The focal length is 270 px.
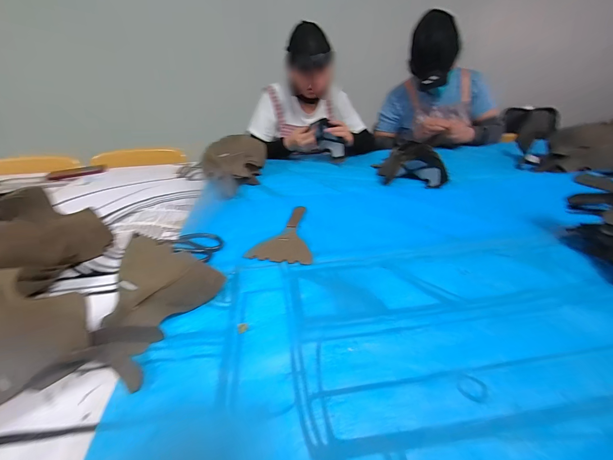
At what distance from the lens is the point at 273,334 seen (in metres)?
0.350

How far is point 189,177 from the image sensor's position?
848 mm

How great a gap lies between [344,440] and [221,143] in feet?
2.339

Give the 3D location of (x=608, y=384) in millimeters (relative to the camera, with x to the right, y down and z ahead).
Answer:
(315, 161, 285)

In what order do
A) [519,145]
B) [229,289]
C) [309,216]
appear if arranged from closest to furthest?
[229,289] < [309,216] < [519,145]

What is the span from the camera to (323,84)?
94.3cm

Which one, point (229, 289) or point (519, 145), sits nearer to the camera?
point (229, 289)

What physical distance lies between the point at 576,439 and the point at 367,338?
0.198m

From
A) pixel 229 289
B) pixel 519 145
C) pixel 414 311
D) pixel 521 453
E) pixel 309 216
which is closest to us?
pixel 521 453

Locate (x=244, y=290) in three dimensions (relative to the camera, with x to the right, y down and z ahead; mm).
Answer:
(-96, 93, 419)

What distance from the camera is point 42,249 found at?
40.9cm

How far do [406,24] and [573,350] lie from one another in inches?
70.45

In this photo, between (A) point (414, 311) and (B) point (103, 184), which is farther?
(B) point (103, 184)

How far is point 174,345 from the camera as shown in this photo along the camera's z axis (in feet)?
1.094

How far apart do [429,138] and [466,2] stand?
854 millimetres

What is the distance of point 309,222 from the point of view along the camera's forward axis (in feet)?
1.895

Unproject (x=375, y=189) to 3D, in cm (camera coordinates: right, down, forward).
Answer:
(17.6, -10.3, 70.4)

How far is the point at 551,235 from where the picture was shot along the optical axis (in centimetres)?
47.5

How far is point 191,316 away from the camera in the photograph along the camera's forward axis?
1.232ft

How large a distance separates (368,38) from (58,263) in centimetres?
194.4

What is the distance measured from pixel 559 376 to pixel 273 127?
0.980m

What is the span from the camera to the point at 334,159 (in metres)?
0.879

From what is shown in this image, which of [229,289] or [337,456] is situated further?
[229,289]
